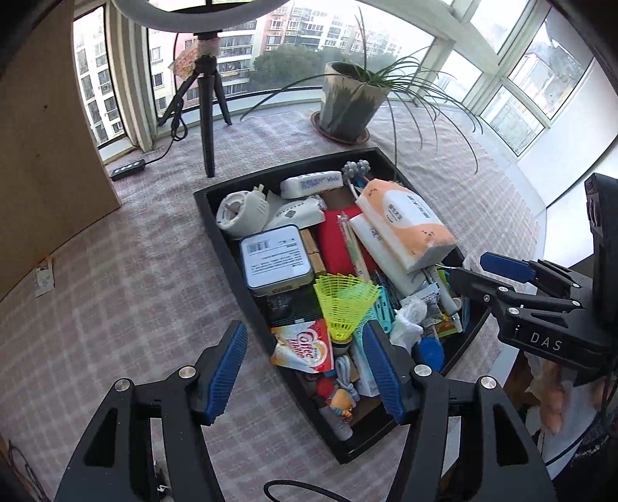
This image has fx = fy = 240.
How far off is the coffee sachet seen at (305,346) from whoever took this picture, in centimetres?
21.4 centimetres
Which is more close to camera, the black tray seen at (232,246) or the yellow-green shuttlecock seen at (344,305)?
The yellow-green shuttlecock
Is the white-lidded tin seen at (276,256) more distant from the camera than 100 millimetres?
Yes
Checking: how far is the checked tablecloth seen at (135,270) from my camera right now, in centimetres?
25.4 centimetres
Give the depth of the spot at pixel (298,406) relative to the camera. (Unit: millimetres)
217 millimetres
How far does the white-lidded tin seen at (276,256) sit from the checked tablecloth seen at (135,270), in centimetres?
19.4 centimetres
